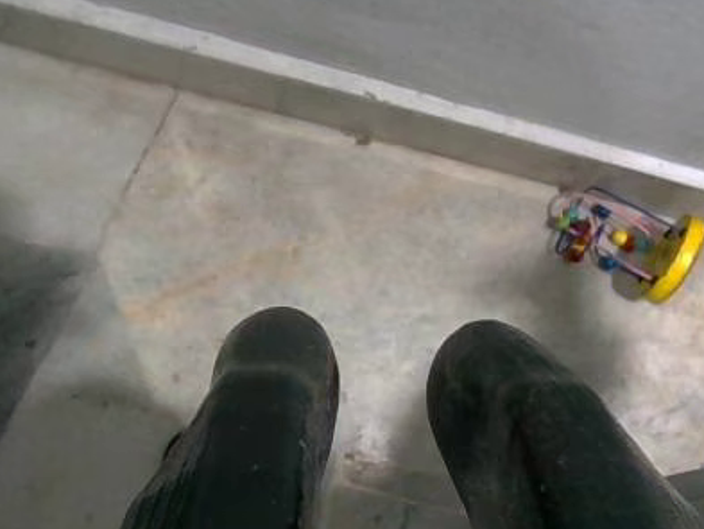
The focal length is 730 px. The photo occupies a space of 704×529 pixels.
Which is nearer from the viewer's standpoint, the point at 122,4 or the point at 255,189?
the point at 122,4

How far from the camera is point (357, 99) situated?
616mm

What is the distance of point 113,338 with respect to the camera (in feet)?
2.103

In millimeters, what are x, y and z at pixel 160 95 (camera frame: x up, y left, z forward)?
(157, 180, 677)

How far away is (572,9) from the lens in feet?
1.477

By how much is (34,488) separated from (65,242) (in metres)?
0.217

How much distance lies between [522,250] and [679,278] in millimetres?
140

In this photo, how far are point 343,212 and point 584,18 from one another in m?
0.292

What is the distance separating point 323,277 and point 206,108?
193mm

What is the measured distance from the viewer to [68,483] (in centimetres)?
61.4

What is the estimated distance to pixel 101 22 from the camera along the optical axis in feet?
1.924

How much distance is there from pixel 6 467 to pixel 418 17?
1.633 feet

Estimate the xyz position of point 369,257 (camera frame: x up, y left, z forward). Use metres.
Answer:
(0.006, -0.016, 0.678)

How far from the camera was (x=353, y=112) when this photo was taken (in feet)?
2.106

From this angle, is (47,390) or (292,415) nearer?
(292,415)

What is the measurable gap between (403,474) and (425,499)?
3.0 cm

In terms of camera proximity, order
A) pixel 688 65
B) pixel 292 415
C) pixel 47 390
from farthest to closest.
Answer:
pixel 47 390, pixel 688 65, pixel 292 415

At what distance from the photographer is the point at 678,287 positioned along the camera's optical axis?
654 millimetres

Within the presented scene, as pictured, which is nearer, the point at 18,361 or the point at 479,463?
the point at 479,463

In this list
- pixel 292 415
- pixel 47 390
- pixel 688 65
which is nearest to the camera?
pixel 292 415

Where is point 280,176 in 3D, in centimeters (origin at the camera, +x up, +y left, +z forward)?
(8.2, 6.8, 67.9)

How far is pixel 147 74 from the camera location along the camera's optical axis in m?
0.661

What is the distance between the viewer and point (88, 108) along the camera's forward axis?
0.670 m
